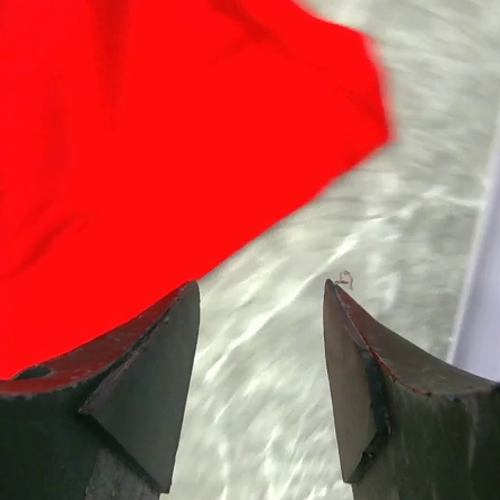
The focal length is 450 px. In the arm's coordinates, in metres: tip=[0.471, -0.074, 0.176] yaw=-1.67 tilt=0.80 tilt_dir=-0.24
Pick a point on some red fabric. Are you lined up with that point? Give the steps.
Red fabric: pixel (114, 124)
Spot straight below the gripper: (237, 243)
Gap right in the image ≈ -0.080 m
Gap up in the image ≈ 0.079 m
Image right, in the arm's axes = (cos(yaw), sin(yaw)) = (cos(-1.67), sin(-1.67)) = (-0.099, -0.995)
Image up, in the arm's axes = (-sin(yaw), cos(yaw)) = (0.995, -0.099)
Move = gap right × image right + gap up × image up = -0.080 × (-0.099, -0.995) + 0.079 × (0.995, -0.099) = (0.087, 0.072) m
Target = tip + move = (0.471, -0.074) + (0.087, 0.072) = (0.558, -0.002) m
Length of the move = √(0.087² + 0.072²) = 0.113 m
Lined up (within 0.02 m)? 0.113 ≥ 0.02, so no
